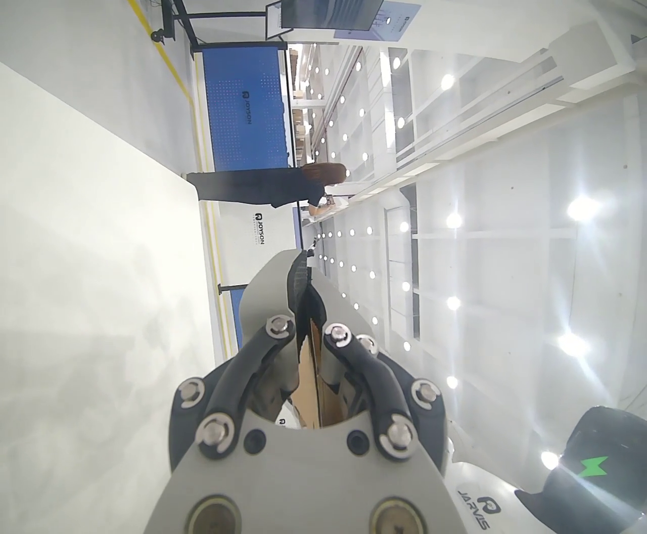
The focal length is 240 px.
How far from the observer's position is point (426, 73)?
12.957ft

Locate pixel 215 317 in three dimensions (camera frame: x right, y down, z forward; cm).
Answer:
(-115.2, 56.9, 296.3)

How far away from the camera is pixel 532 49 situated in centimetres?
245.2

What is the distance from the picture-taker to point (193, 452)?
54 mm

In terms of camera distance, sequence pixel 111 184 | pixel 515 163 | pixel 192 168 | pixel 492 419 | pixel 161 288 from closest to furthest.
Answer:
pixel 111 184, pixel 161 288, pixel 192 168, pixel 515 163, pixel 492 419

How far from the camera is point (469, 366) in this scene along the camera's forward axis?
468.9cm

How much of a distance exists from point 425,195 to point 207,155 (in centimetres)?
436.0

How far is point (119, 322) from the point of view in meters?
0.304

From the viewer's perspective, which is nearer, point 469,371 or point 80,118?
point 80,118

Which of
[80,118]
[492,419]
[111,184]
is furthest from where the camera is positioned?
[492,419]

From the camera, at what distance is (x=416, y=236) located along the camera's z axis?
5.486 m

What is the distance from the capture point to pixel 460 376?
4.864 m

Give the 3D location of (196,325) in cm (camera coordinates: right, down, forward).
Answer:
(-28.1, 13.5, 59.7)

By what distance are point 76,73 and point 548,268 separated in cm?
526.4

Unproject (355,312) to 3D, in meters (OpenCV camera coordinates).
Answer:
(0.020, 0.018, 0.105)

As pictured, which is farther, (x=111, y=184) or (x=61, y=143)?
(x=111, y=184)

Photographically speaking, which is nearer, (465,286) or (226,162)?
(226,162)

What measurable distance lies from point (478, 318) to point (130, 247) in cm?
545.9

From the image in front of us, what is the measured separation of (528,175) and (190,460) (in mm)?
4902

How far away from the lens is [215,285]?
3092 millimetres

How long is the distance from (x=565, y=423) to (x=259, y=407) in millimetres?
5337

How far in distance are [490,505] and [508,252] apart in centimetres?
464.4

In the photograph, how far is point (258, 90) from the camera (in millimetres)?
2927
